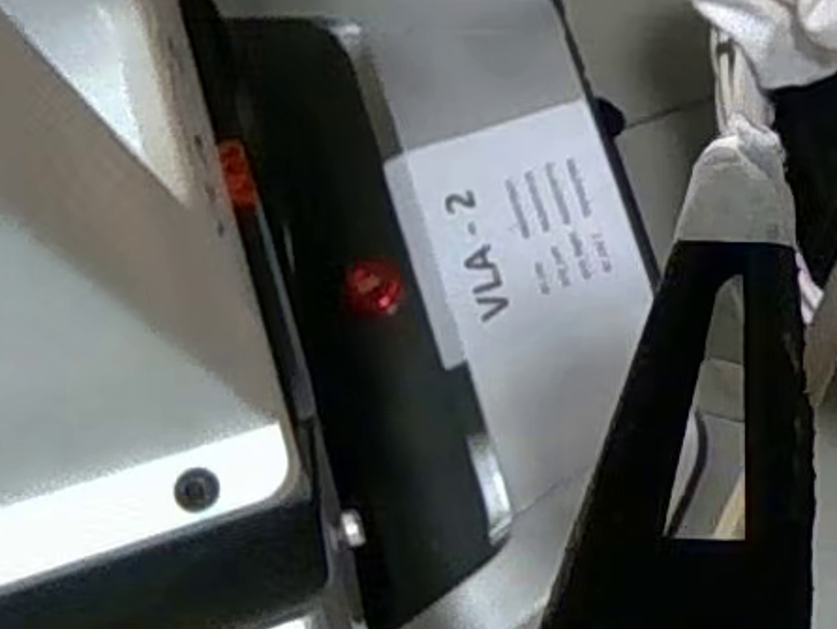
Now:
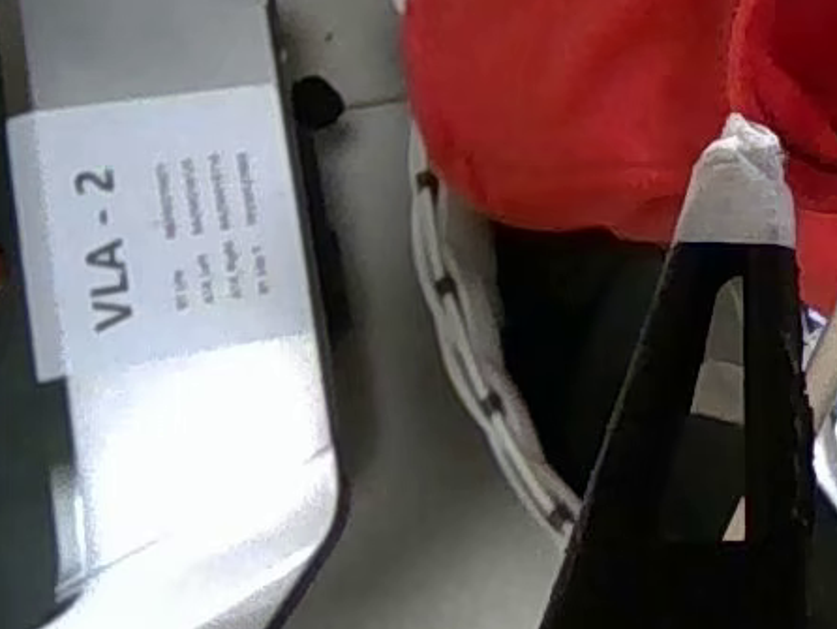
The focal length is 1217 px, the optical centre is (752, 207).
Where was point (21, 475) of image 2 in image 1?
[445, 447]
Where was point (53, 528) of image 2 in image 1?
[478, 485]
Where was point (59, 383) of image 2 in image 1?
[462, 368]
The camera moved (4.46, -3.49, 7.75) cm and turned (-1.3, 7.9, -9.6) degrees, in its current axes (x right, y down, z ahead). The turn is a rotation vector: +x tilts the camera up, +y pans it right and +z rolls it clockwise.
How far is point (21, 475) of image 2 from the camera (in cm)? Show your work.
Same point in image 1: (445, 447)
Lens distortion: too large to triangulate
Estimated depth ≈ 44.1 cm
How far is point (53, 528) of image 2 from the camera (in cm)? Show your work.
Same point in image 1: (478, 485)
Lens distortion: too large to triangulate
Estimated depth ≈ 44.0 cm
